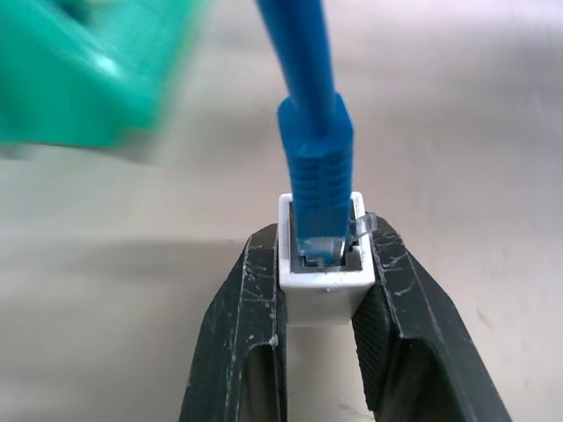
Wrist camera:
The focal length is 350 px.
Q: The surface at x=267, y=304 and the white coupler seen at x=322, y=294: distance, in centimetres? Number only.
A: 1.3
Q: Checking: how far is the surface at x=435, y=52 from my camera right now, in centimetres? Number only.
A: 17.8
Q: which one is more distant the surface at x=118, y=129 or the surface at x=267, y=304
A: surface at x=118, y=129
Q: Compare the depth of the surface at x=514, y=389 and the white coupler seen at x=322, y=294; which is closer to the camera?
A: white coupler seen at x=322, y=294
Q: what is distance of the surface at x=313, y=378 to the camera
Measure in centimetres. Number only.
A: 7.5
